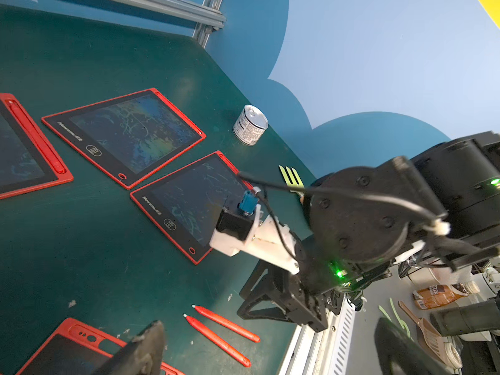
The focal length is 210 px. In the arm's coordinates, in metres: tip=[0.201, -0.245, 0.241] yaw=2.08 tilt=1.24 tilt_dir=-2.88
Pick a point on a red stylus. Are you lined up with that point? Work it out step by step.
Red stylus: pixel (202, 310)
Going straight down, the gripper lands at: (157, 364)
Error right in the image ≈ 0.041 m
Error up in the image ≈ 0.059 m
Image right, in the arm's axes = (cos(yaw), sin(yaw)) = (cos(2.08), sin(2.08)) = (-0.487, 0.873)
Image up, in the arm's axes = (-sin(yaw), cos(yaw)) = (-0.873, -0.487)
Move = error right × image right + error up × image up = 0.041 × (-0.487, 0.873) + 0.059 × (-0.873, -0.487) = (-0.071, 0.007) m
New position = tip + move = (0.201, -0.245) + (-0.071, 0.007) = (0.130, -0.238) m
Distance to move = √((-0.071)² + 0.007²) = 0.071 m
Lined up (within 0.02 m)? 0.071 ≥ 0.02, so no
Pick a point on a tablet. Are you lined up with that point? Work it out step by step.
Tablet: pixel (131, 133)
Going straight down, the gripper lands at: (157, 364)
Error right in the image ≈ -0.140 m
Error up in the image ≈ 0.298 m
Image right, in the arm's axes = (cos(yaw), sin(yaw)) = (cos(2.08), sin(2.08)) = (-0.487, 0.873)
Image up, in the arm's axes = (-sin(yaw), cos(yaw)) = (-0.873, -0.487)
Move = error right × image right + error up × image up = -0.140 × (-0.487, 0.873) + 0.298 × (-0.873, -0.487) = (-0.192, -0.267) m
New position = tip + move = (0.201, -0.245) + (-0.192, -0.267) = (0.009, -0.512) m
Distance to move = √((-0.192)² + (-0.267)²) = 0.329 m
Lined up (within 0.02 m)? 0.329 ≥ 0.02, so no
